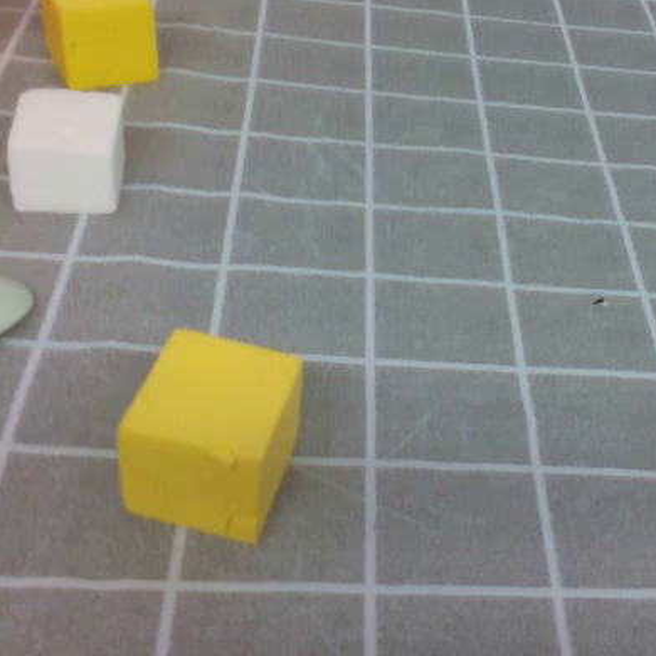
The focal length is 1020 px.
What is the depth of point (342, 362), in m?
0.317
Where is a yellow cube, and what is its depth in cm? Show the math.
Position in the image: (207, 436)
Endpoints: (184, 525), (231, 340)
Size in the image = √((231 - 184)² + (525 - 340)²) = 191 px
Real size ≈ 4.8 cm
Distance = focal length · real size / size in the image = 1020 · 4.8 / 191 = 25.6 cm
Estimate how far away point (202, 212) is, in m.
0.361
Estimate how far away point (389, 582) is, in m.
0.262
